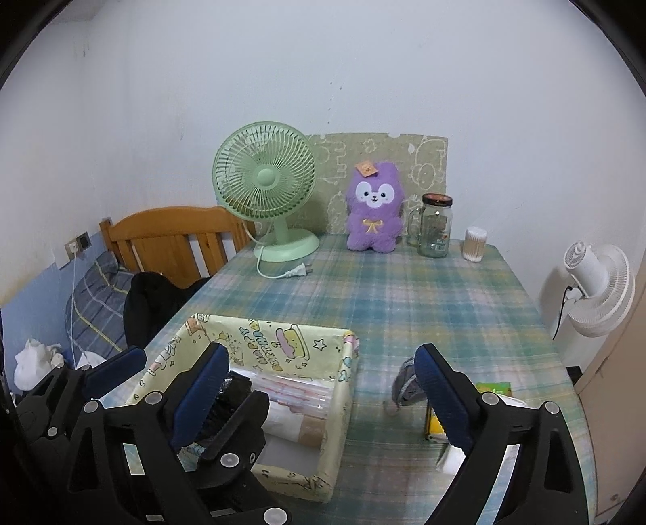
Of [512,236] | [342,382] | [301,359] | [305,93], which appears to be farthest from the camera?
[512,236]

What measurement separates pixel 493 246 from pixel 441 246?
0.224m

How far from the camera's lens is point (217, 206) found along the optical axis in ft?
2.377

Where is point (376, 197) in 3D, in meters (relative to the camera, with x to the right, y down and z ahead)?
(0.129, -0.187, 0.546)

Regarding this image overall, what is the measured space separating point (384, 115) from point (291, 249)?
414 millimetres

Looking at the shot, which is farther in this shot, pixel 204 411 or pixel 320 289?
pixel 320 289

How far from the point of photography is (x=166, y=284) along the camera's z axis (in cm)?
82.0

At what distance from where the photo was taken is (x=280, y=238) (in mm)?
625

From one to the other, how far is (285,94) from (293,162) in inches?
10.48

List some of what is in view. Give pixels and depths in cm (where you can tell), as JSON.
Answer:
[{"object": "white fan", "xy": [598, 291]}, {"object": "box", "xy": [282, 339], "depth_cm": 25.9}, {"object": "purple plush", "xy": [374, 209], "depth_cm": 54.7}]

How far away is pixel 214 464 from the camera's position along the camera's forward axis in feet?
0.199

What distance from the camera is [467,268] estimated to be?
49.6cm

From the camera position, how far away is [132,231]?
2.873 feet

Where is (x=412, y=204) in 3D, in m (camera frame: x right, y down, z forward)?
(0.244, -0.194, 0.612)

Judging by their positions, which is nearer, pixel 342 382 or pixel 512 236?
pixel 342 382

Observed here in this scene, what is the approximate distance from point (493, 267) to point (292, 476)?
1.922 feet

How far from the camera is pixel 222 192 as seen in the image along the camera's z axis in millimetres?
464

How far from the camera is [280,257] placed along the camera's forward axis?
1.946 feet
